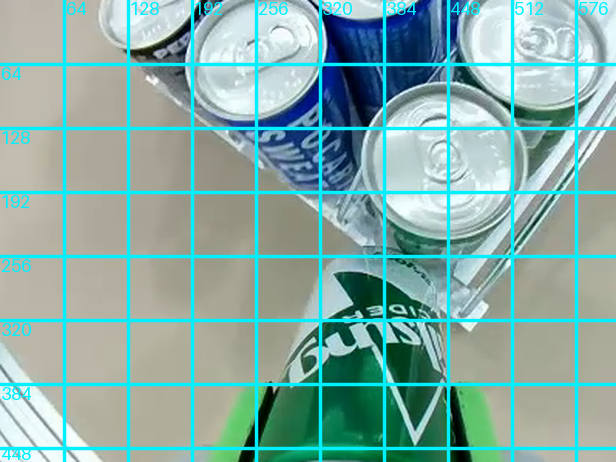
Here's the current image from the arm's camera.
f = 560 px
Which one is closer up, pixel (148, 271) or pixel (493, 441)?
Pixel (493, 441)
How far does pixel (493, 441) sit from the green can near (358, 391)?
0.033 m
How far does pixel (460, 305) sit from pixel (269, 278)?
0.112 m
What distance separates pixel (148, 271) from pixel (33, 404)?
0.284 m
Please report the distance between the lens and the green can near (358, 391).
0.112 m
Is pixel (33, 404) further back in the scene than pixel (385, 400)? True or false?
True
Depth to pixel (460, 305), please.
0.286 m
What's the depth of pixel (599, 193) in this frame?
0.287 m
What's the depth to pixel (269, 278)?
0.325 m
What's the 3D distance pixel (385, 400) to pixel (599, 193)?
0.240 m
